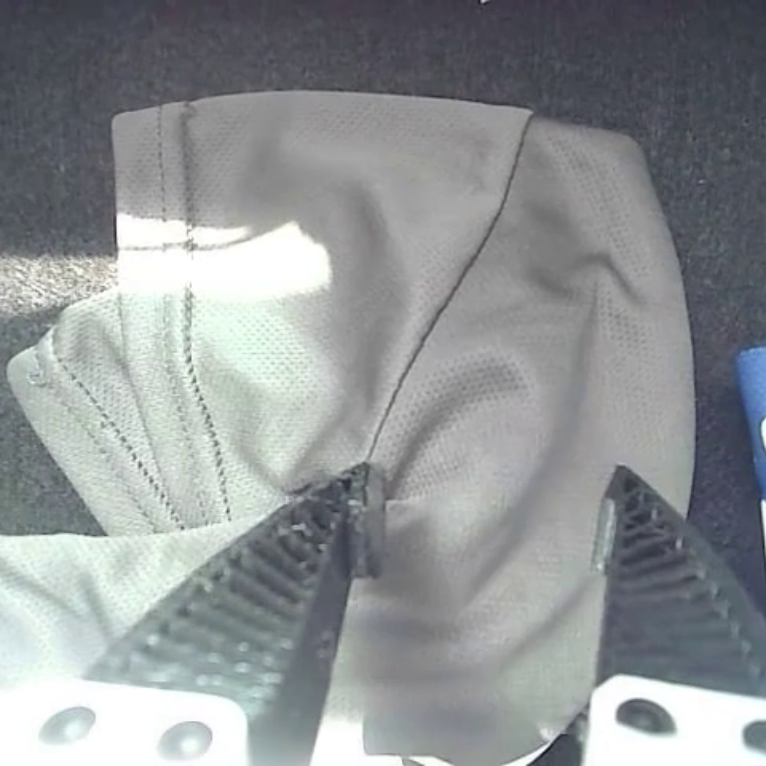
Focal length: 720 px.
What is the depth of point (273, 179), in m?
0.166
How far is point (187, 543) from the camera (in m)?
0.161
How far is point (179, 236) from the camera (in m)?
0.169
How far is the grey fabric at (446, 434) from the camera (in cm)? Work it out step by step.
True size: about 16.1 cm
Edge pixels: (12, 362), (690, 475)
Size in pixels = sqrt((690 - 12)^2 + (475 - 362)^2) = 687 px
Distance from the camera = focal length * true size / size in pixels = 720 * 16.1 / 687 = 16.9 cm
